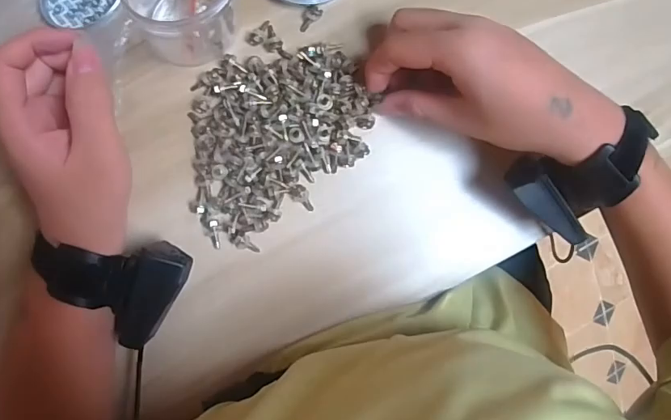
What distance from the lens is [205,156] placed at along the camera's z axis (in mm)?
327

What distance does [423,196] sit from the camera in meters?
0.352

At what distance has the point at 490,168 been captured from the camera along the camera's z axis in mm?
360

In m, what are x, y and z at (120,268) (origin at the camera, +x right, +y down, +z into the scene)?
(-0.134, 0.032, 0.289)

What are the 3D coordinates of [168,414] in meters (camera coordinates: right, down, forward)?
(-0.129, 0.152, 0.341)

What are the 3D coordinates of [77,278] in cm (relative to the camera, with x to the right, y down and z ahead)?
(-15.6, 3.6, 27.1)

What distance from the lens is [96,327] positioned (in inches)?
11.29

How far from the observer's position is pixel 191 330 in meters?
0.334

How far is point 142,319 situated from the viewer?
0.985ft

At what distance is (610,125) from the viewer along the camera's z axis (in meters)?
0.267

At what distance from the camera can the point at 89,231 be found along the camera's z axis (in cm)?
26.7

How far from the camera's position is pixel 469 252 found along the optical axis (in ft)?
1.189
